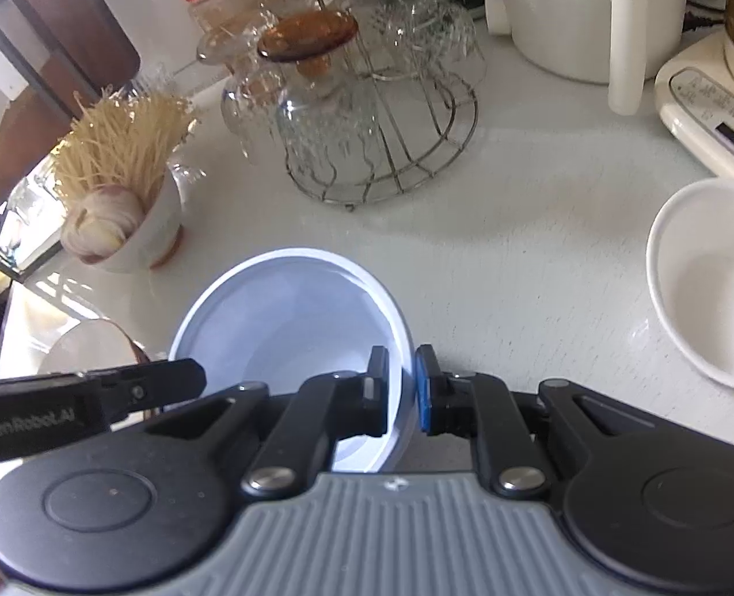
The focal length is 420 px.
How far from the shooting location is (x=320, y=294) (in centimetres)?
17.8

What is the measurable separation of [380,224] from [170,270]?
0.655 feet

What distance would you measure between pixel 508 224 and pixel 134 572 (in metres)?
0.26

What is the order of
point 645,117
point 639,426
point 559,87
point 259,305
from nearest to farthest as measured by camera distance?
1. point 639,426
2. point 259,305
3. point 645,117
4. point 559,87

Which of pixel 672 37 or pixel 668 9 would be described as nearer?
pixel 668 9

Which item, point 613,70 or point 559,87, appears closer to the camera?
point 613,70

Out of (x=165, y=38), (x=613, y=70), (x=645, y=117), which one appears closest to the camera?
(x=613, y=70)

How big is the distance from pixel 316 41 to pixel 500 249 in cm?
16.5

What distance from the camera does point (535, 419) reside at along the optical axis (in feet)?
0.28

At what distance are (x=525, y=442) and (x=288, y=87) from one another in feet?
0.79

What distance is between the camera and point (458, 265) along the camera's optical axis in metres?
0.26

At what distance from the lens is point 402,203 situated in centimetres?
29.5

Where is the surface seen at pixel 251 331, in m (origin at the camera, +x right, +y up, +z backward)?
(-0.053, -0.016, -0.190)

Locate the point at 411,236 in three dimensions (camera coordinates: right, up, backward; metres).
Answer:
(0.030, 0.041, -0.281)

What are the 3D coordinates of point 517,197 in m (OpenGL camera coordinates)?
(0.100, 0.066, -0.265)

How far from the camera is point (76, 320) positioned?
0.38 meters

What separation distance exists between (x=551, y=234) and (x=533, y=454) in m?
0.21

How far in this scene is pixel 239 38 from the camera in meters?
0.24

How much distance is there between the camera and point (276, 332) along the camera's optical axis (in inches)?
7.53

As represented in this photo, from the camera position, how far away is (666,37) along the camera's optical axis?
0.22 m

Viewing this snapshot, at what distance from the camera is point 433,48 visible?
25.1 centimetres

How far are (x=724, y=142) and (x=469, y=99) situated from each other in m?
0.20

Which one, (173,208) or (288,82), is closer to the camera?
(288,82)
